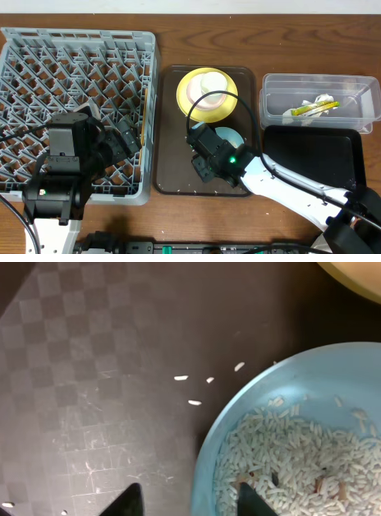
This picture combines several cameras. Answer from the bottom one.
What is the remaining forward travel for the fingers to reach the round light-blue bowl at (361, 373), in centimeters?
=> Around 3.3 centimeters
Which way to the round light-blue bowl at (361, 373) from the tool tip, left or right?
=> Right
